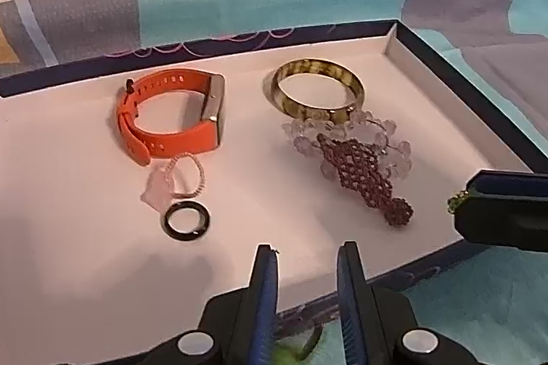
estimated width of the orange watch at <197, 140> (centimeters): 5.8
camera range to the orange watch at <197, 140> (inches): 9.0
